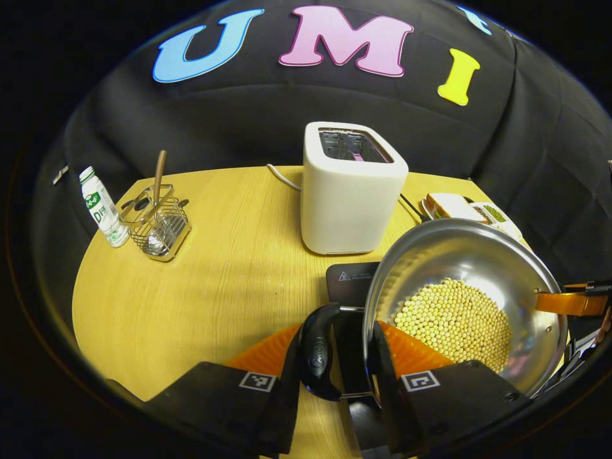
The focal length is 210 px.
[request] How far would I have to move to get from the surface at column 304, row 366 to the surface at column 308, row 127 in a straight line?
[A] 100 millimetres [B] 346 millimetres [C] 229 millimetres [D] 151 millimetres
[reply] B
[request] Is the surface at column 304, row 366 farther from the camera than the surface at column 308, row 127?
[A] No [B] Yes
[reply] A
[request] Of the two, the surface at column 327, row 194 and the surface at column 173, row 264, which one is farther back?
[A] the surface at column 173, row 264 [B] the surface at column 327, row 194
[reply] A
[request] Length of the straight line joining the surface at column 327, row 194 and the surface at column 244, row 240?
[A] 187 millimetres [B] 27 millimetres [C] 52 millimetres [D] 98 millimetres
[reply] A
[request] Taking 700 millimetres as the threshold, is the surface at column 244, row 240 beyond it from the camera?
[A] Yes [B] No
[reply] B
